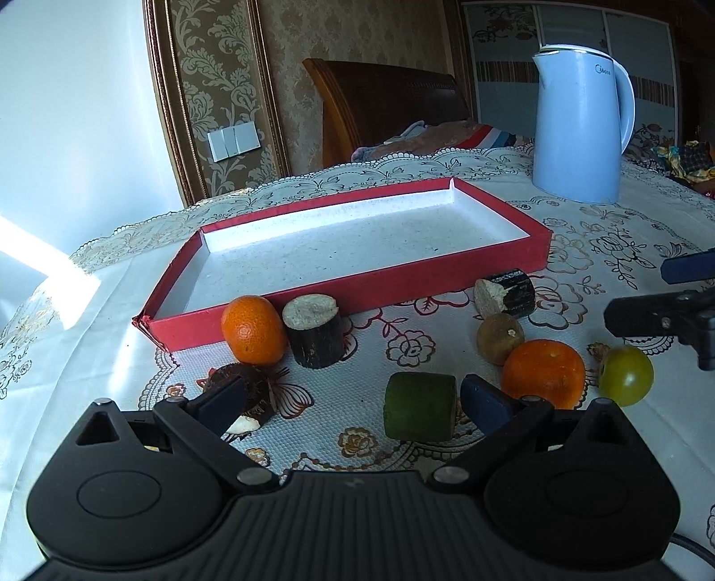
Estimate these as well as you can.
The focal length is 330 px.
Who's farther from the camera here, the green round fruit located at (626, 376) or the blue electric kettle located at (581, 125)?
the blue electric kettle
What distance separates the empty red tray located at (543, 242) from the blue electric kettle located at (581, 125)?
26.7 cm
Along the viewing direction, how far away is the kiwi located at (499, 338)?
16.8 cm
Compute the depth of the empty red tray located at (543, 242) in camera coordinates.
23.0 cm
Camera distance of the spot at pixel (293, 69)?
101.3 cm
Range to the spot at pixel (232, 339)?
17.5 cm
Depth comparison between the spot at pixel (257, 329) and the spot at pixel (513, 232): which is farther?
the spot at pixel (513, 232)
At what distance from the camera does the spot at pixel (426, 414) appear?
13.1 cm
